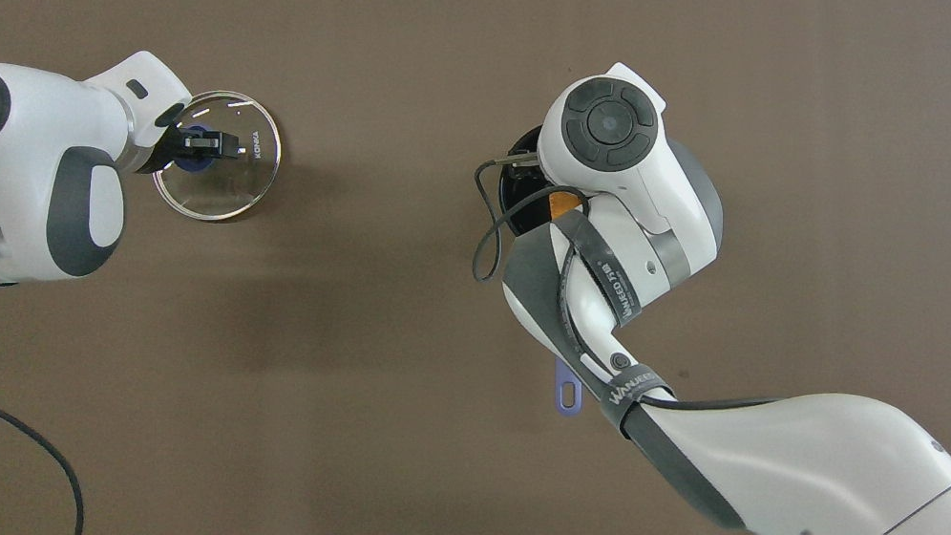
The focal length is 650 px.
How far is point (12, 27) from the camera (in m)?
0.907
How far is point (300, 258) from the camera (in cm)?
85.9
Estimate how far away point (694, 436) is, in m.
0.411
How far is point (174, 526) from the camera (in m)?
0.805
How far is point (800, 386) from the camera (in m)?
0.850
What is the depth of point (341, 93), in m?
0.895
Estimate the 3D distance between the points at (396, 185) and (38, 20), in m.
0.558
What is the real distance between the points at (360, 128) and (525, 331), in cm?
35.4
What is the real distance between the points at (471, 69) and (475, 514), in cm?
58.0
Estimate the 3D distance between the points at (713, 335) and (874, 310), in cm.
21.4
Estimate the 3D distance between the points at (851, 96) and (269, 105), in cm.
79.4
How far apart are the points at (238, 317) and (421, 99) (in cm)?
37.0
